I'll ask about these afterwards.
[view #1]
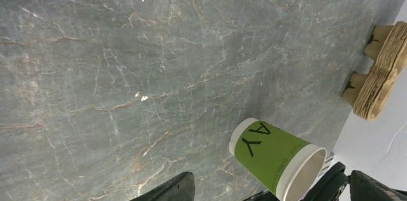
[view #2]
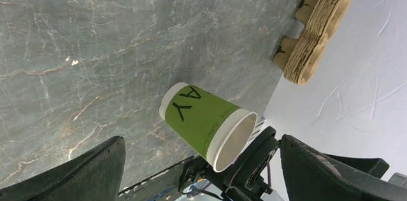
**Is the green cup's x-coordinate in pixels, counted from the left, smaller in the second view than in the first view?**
Yes.

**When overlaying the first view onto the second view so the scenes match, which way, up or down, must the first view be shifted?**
Up.

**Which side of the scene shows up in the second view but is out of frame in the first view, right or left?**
Right.

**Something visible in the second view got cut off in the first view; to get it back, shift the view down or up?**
Down.

